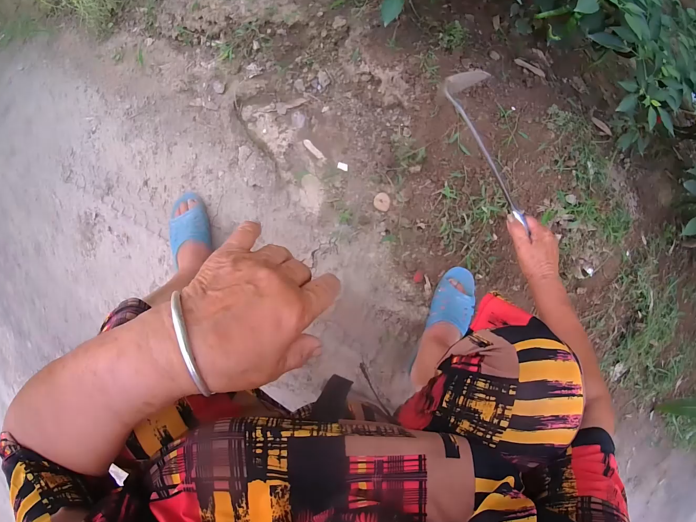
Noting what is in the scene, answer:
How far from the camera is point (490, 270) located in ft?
2.043

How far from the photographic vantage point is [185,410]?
229mm

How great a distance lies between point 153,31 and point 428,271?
0.868 m

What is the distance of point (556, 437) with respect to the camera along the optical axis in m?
0.187

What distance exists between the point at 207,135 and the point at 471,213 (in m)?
0.550

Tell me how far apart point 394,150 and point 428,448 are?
508 millimetres

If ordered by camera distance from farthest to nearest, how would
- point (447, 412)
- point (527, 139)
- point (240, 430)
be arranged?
1. point (527, 139)
2. point (447, 412)
3. point (240, 430)

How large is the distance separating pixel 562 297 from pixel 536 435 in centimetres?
24.5

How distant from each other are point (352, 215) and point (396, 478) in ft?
1.595

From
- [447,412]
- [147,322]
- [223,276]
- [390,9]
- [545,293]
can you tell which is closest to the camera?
[147,322]

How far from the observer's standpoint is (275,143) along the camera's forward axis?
23.89 inches

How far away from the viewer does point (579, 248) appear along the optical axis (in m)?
0.553

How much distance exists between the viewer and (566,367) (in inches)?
8.13

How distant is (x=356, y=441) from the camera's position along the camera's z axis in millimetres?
206

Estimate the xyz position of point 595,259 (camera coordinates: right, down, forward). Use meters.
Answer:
(0.545, -0.012, 0.559)

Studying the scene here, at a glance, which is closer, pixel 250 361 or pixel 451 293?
pixel 250 361

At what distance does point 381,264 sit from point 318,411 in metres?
0.343

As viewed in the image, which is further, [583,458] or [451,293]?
[451,293]

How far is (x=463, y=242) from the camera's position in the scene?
23.65 inches

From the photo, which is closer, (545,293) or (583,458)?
(583,458)

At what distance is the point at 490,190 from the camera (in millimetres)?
560

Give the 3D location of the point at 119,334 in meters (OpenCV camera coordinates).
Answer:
(-0.134, 0.041, 0.150)

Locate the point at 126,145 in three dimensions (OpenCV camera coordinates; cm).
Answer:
(-50.4, -27.2, 57.7)
